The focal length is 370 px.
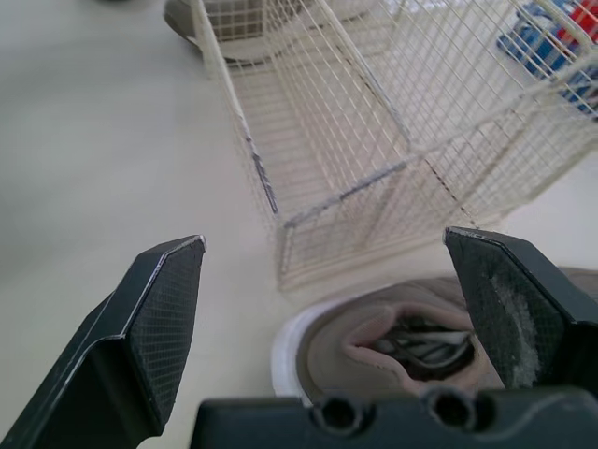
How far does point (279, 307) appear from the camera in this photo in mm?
249

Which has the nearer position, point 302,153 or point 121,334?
point 121,334

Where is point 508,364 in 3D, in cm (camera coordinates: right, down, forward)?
(4.3, 2.8, 7.4)

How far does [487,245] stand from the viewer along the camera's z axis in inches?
3.27

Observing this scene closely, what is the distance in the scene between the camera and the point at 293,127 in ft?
1.17

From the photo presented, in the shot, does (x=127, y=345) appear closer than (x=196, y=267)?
Yes

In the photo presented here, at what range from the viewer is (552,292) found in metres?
0.06

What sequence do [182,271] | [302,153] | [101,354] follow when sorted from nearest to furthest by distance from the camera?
[101,354]
[182,271]
[302,153]

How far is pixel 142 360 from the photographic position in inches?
2.48

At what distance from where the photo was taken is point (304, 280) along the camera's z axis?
0.27 meters

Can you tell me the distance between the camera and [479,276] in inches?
3.39

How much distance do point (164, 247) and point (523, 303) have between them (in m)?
0.08

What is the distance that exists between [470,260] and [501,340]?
0.070ft

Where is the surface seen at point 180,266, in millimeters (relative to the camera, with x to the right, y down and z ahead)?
(-28, 9, 84)

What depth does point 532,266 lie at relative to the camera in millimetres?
71

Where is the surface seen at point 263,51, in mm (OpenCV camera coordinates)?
(-39, -195, 398)

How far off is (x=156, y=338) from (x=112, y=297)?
0.01m

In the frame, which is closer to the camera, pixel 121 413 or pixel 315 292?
pixel 121 413

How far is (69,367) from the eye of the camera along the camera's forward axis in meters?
0.06

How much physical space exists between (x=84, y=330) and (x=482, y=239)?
0.278ft

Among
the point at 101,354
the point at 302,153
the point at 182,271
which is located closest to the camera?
the point at 101,354

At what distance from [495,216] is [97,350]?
29.8 cm
